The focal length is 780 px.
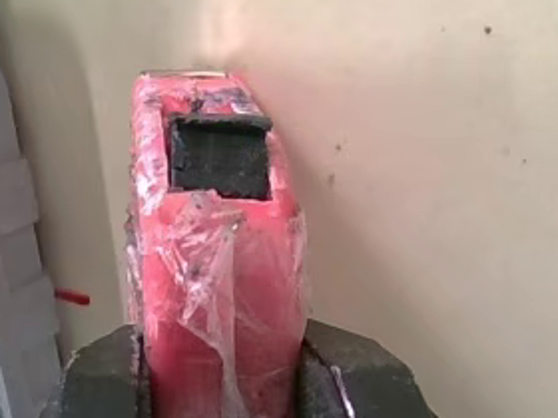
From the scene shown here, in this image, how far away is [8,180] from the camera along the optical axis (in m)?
0.147

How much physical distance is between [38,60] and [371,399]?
94 millimetres

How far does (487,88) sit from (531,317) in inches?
1.15

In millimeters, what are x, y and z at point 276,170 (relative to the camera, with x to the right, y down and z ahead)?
(-1, -4, 92)

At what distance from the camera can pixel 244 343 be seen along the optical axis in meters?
0.083

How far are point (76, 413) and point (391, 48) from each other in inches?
2.45

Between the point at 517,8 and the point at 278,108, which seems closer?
the point at 517,8

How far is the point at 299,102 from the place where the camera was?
0.115 m

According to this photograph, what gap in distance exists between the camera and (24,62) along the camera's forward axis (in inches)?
5.59

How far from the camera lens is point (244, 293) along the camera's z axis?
0.082m

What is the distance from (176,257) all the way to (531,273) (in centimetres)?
4.7

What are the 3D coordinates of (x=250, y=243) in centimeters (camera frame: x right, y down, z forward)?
(-0.3, 0.4, 8.2)

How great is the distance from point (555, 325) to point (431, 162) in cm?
2.6

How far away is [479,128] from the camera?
10.2cm

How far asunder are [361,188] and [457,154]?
0.014 meters

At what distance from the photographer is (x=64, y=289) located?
15.6cm

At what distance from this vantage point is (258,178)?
0.295 ft

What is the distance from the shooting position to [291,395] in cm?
8.8

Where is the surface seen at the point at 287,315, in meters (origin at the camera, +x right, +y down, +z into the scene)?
(0.001, 0.012, 0.085)

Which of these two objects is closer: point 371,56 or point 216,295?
point 216,295

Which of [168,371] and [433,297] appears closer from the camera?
[168,371]
